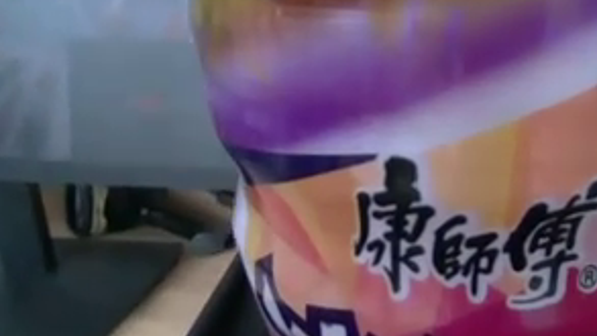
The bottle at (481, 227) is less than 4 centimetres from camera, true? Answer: Nope
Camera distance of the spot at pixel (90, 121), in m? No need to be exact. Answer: Roughly 0.51 metres.
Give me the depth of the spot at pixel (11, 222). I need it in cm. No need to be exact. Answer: About 57 centimetres from the camera.
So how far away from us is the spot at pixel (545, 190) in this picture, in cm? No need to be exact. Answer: 6 centimetres or so.
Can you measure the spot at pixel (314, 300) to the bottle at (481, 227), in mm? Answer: Roughly 22 millimetres in a straight line.
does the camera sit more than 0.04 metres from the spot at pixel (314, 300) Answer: Yep
